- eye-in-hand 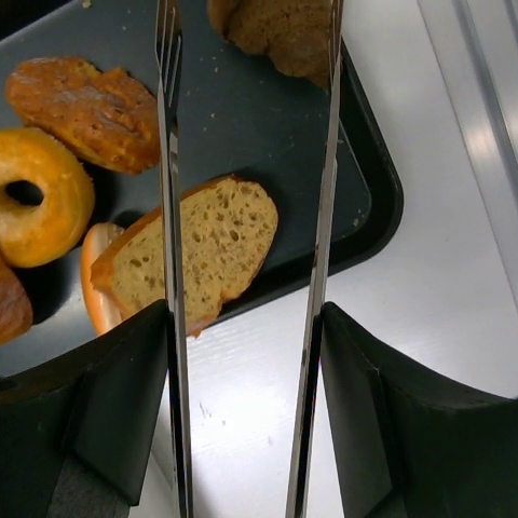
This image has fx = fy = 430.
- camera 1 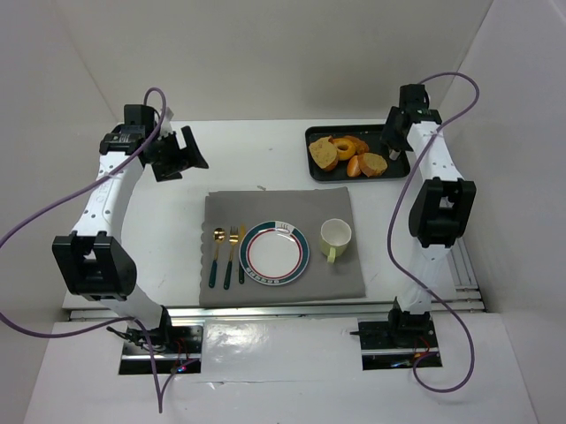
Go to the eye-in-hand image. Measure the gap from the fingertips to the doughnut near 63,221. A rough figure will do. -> ~0.16 m
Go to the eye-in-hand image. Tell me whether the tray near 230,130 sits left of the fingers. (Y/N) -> Y
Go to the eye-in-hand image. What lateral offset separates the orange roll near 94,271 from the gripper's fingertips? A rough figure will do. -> left: 0.09 m
